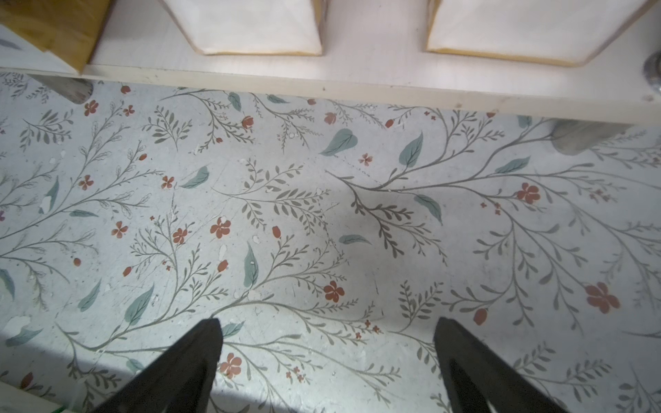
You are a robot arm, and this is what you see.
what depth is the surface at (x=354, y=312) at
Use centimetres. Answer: Approx. 17.0 cm
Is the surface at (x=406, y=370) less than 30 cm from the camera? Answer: Yes
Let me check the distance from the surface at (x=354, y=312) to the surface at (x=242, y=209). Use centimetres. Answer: Approx. 11.9 cm
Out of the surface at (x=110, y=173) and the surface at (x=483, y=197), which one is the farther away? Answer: The surface at (x=110, y=173)
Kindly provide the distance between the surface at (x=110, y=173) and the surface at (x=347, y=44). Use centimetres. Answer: Approx. 24.2 cm
